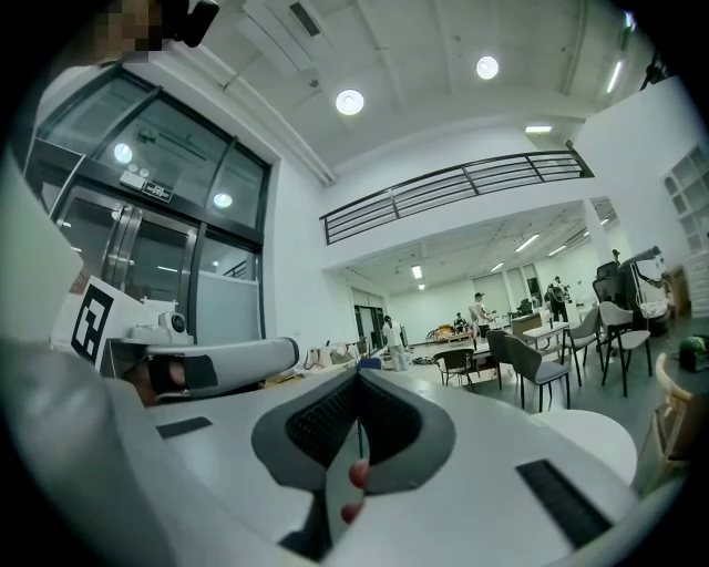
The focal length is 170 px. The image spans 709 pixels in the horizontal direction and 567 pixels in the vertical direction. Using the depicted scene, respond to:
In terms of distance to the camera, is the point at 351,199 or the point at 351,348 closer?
the point at 351,348

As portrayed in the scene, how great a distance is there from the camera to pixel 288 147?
3149 mm

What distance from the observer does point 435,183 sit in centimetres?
300.3

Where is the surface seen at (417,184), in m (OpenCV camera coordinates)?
(1.321, -2.207, 3.199)

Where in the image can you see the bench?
(597,437)

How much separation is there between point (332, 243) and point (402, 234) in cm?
152.0

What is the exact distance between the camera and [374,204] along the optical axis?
11.463 ft

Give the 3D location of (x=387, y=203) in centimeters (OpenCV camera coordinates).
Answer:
(68.4, -182.6, 344.5)

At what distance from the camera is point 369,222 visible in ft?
11.652

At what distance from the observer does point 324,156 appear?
3.890 m

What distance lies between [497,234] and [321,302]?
4567 mm

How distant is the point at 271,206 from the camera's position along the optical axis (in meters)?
2.710

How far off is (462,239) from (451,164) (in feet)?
5.825

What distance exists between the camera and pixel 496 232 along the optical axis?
3284 mm

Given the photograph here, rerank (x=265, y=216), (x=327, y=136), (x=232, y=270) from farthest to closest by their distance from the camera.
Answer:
(x=327, y=136)
(x=265, y=216)
(x=232, y=270)

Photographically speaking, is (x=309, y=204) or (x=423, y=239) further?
(x=309, y=204)

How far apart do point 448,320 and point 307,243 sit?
20.382 ft

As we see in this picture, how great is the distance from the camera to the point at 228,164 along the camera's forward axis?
2212 mm
